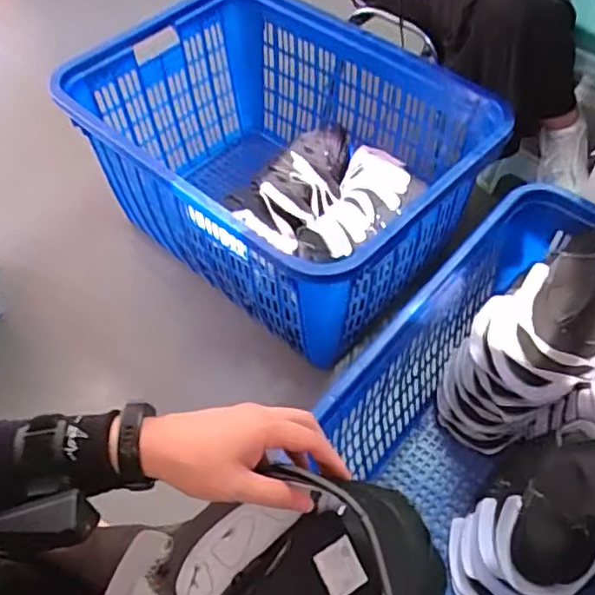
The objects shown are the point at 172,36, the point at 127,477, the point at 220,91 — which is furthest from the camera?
the point at 220,91

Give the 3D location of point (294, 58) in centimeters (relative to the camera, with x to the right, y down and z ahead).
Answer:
(-0.8, -57.9, 150.2)

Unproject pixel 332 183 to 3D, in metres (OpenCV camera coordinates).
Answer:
(0.084, -0.273, 1.470)

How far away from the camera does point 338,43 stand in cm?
138.2

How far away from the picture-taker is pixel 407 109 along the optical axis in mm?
1337

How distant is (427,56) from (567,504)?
37.82 inches

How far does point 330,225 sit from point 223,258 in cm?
28.0

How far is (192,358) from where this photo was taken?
1.716 meters

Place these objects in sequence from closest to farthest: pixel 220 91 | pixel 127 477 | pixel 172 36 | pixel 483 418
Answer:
1. pixel 127 477
2. pixel 483 418
3. pixel 172 36
4. pixel 220 91

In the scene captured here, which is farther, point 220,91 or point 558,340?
point 220,91

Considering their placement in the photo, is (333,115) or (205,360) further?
(205,360)

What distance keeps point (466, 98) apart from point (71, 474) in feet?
3.660

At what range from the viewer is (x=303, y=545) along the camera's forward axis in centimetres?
51.1

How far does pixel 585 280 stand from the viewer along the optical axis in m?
0.933

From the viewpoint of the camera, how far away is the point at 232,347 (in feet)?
5.476

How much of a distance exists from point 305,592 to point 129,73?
4.021ft

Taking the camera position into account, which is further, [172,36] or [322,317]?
[172,36]

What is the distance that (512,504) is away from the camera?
922mm

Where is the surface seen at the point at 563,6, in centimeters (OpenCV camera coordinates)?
(51.2, -55.9, 119.1)

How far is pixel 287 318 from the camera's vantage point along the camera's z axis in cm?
120.0

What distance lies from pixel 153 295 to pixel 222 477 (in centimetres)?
147.4

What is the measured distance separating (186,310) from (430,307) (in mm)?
930

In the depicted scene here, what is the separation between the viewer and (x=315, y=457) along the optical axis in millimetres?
476
